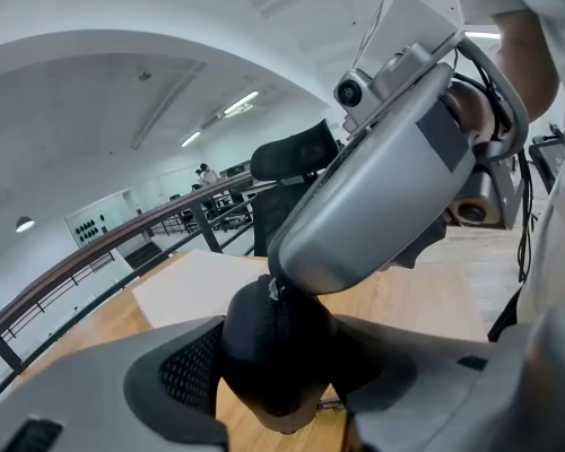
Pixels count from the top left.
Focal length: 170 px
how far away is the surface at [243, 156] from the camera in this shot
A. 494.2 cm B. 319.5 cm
A.

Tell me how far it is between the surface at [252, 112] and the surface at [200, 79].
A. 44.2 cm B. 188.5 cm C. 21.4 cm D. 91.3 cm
B.

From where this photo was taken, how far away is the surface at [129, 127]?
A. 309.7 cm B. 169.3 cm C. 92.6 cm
A.

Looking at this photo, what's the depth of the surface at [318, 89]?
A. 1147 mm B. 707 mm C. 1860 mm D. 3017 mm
D.

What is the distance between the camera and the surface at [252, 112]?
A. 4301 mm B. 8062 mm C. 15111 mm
A.

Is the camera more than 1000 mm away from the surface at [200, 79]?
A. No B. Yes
B.

